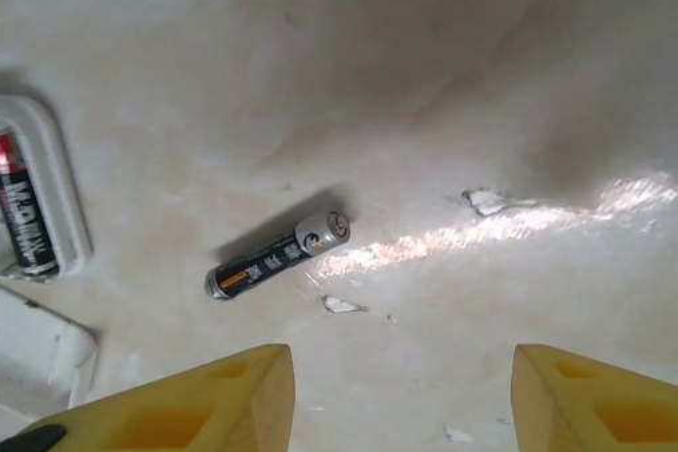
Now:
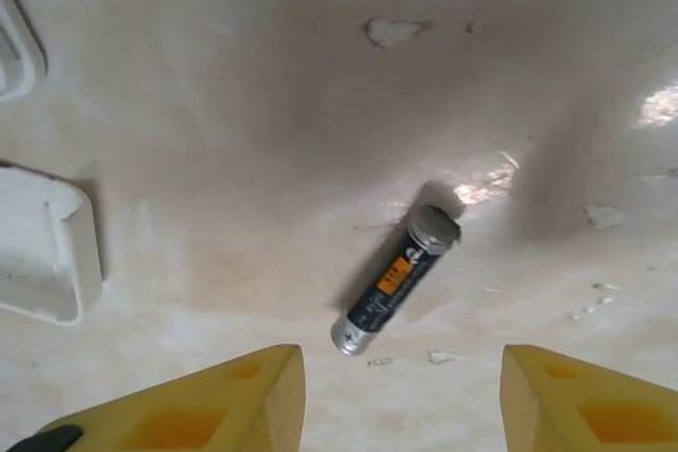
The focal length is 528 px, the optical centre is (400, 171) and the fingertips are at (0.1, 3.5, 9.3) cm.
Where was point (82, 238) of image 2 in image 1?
[83, 371]
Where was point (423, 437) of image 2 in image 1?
out of view
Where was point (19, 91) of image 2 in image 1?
[68, 273]
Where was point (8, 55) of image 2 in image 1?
[70, 256]
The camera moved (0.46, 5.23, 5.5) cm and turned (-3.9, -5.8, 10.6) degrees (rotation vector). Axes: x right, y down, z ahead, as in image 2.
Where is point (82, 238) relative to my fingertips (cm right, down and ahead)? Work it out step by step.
In image 1: (83, 371)
Lens distortion: small
Corrected for the turn = (83, 371) rotated by (3.9, 5.8, -10.6) degrees = (193, 368)
Parallax in y = 368 − 238 = 130 px
Pixels from centre = 368 − 171 = 197 px
Depth = (focal length × move down − pixels from centre × move ahead) / parallax = (528 × 5.23 − 197 × 5.5) / 130 = (2761.44 − 1083.5) / 130 = 1677.94 / 130 = 12.9 cm
Right of the camera = (x − centre x) × depth / focal length = (82 − 400) × 12.9 / 528 = -7.8 cm
Down from the camera = (y − centre y) × depth / focal length = (238 − 171) × 12.9 / 528 = 1.6 cm
From the fingertips = (right, down, depth) − fingertips = (-7.8, 1.6, 12.9) − (0.1, 3.5, 9.3) = (-7.9, -1.9, 3.6) cm
Between the fingers? no
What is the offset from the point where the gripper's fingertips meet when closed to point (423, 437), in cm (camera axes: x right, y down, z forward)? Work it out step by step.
In image 1: out of view, so can't triangulate
Depth ≈ 14.7 cm
Right of the camera = (x − centre x) × depth / focal length = (423 − 400) × 14.7 / 528 = 0.6 cm
Down from the camera = (y − centre y) × depth / focal length = (437 − 171) × 14.7 / 528 = 7.4 cm
From the fingertips = (right, down, depth) − fingertips = (0.6, 7.4, 14.7) − (0.1, 3.5, 9.3) = (0.5, 3.9, 5.4) cm
Between the fingers? no
